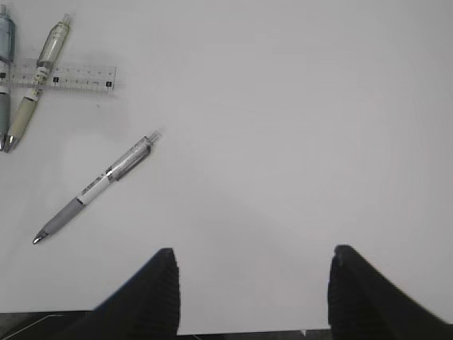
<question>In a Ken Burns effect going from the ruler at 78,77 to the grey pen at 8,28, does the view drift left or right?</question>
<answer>left</answer>
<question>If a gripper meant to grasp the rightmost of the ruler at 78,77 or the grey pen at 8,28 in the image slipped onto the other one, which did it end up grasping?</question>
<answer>the grey pen</answer>
